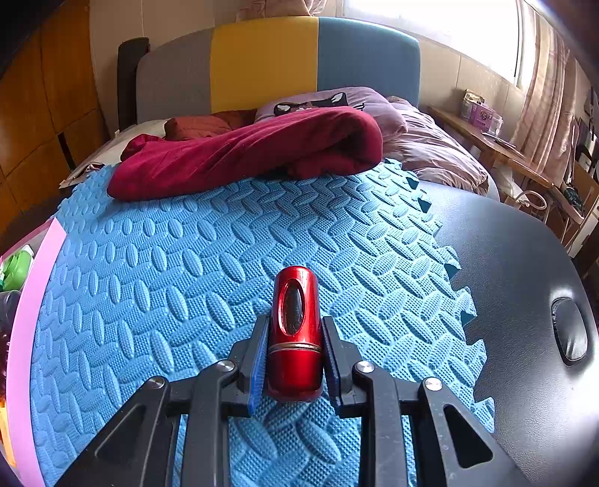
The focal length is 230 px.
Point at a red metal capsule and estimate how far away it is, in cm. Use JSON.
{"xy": [294, 362], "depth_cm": 9.5}
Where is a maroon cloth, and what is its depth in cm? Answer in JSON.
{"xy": [315, 142], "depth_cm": 18.8}
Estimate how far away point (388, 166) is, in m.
0.267
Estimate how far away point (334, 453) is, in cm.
8.3
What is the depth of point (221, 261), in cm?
16.0
